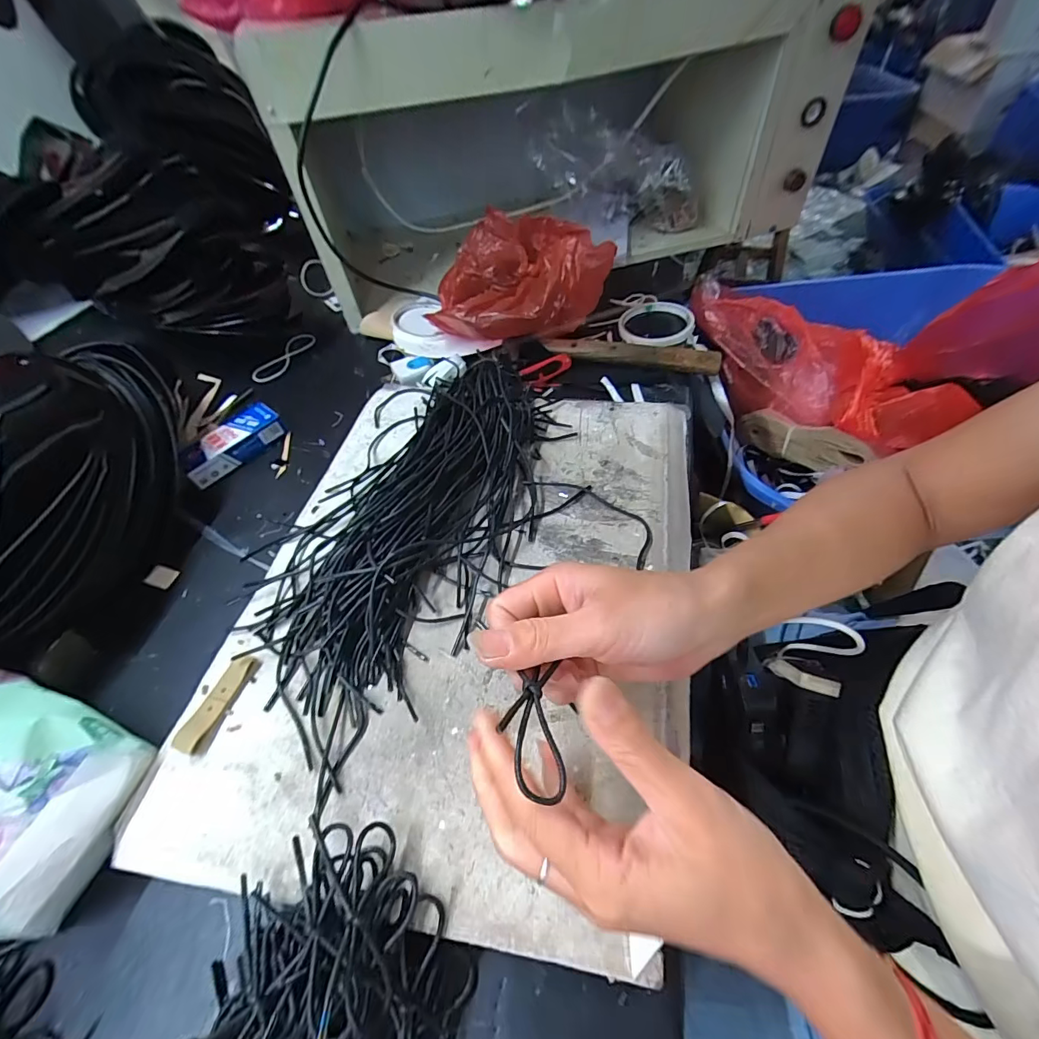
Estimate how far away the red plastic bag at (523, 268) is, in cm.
53.2
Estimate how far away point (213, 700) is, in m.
0.284
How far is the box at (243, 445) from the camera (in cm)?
47.1
